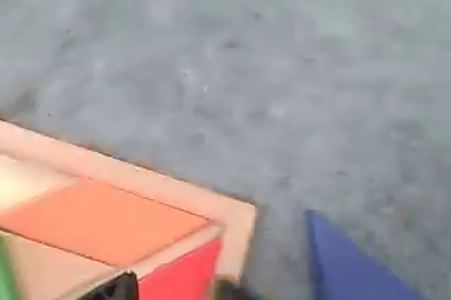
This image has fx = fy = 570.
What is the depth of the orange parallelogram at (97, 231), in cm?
19.8
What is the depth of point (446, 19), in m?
0.24
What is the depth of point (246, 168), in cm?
21.8
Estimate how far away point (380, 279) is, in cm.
20.9
